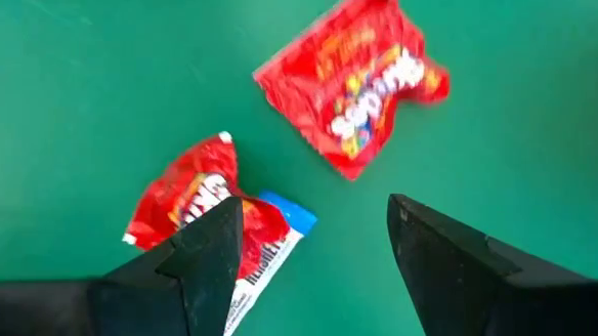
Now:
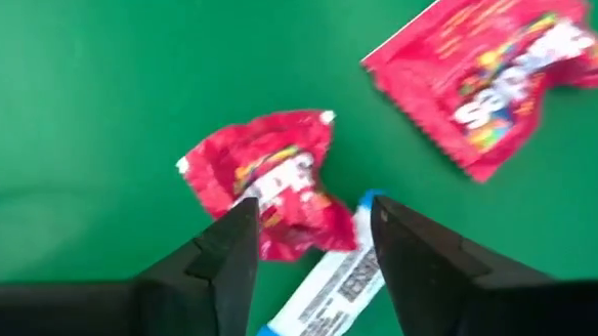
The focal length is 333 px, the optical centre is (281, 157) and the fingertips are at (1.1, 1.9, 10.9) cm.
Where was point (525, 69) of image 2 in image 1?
[379, 92]
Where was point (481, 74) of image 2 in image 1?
[348, 95]
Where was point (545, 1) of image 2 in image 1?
[394, 34]
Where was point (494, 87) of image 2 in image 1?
[357, 106]
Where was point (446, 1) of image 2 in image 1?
[322, 27]
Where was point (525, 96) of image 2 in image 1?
[380, 113]
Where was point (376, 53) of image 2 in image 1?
[266, 69]
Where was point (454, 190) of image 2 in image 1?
[332, 187]
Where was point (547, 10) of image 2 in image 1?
[395, 43]
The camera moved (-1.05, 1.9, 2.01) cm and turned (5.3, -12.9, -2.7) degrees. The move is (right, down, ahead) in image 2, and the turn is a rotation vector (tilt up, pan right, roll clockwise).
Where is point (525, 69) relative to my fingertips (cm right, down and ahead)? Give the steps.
In image 1: (379, 92)
Lens distortion: small
Without the rotation = (379, 92) rotated by (-5.3, 12.9, 2.7) degrees = (468, 126)
Shift in x = 468 - 525 = -57 px
Pixels from centre = 468 - 281 = 187 px
Depth = (focal length * move right - pixels from centre * move ahead) / shift = (333 * (-1.05) - 187 * 2.01) / (-57) = (-349.65 - 375.87) / (-57) = -725.52 / (-57) = 12.7 cm
Right of the camera = (x - centre x) * depth / focal length = (525 - 281) * 12.7 / 333 = 9.3 cm
Down from the camera = (y - centre y) * depth / focal length = (69 - 157) * 12.7 / 333 = -3.4 cm
From the fingertips = (right, down, depth) - fingertips = (9.3, -3.4, 12.7) - (1.1, 1.9, 10.9) = (8.2, -5.3, 1.8) cm
Between the fingers? no
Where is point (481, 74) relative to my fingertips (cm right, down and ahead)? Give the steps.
In image 1: (348, 95)
Lens distortion: small
Without the rotation = (348, 95) rotated by (-5.3, 12.9, 2.7) degrees = (432, 128)
Shift in y = 128 - 74 = 54 px
Pixels from centre = 128 - 157 = -29 px
Depth = (focal length * move down - pixels from centre * move ahead) / shift = (333 * 1.9 - (-29) * 2.01) / 54 = (632.7 - (-58.29)) / 54 = 690.99 / 54 = 12.8 cm
Right of the camera = (x - centre x) * depth / focal length = (481 - 281) * 12.8 / 333 = 7.7 cm
Down from the camera = (y - centre y) * depth / focal length = (74 - 157) * 12.8 / 333 = -3.2 cm
From the fingertips = (right, down, depth) - fingertips = (7.7, -3.2, 12.8) - (1.1, 1.9, 10.9) = (6.6, -5.1, 1.9) cm
Between the fingers? no
